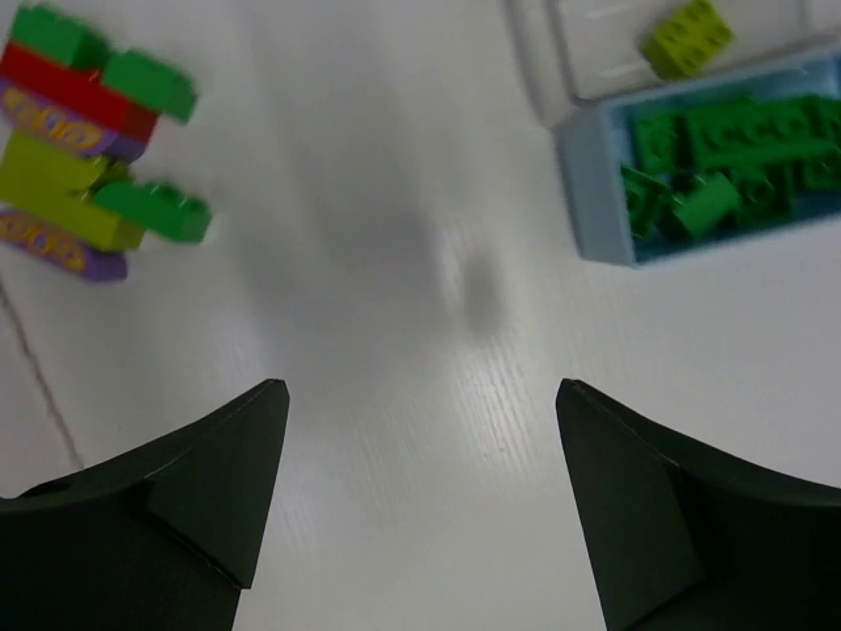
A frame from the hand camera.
**Which half of the picture (right or left) would you mask so that the lime-yellow lego at (693, 33) stays visible?**
Left

**A cursor meant for the purple lego at (28, 233) was placed on the lime-yellow lego at (693, 33) by mistake. Which direction, as seen in this photo, corrects it: left or right?**
Left

